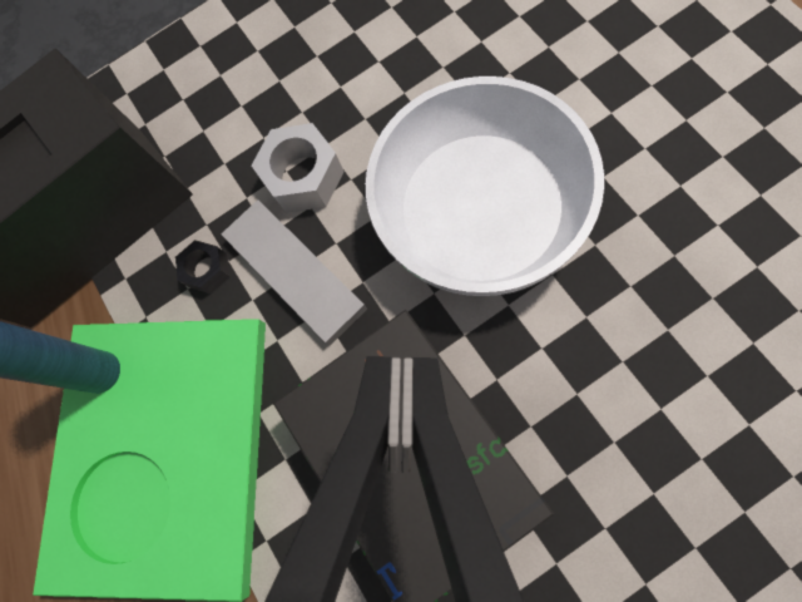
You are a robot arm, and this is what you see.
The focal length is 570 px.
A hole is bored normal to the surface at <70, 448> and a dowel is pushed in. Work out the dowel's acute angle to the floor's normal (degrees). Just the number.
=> 0
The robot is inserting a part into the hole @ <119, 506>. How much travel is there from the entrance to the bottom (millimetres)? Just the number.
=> 4
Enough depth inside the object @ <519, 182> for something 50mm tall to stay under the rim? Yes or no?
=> no
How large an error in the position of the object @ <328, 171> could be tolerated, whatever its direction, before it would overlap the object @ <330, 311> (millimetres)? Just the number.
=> 5
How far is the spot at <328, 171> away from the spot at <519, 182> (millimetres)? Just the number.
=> 80
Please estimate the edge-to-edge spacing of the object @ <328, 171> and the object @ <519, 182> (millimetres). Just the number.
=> 22
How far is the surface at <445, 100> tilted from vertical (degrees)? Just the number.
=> 8
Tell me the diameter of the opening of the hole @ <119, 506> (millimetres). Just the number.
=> 42
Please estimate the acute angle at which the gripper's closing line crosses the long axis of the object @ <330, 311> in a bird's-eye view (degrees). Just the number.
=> 44
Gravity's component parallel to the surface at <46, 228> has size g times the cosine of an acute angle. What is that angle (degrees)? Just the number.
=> 0
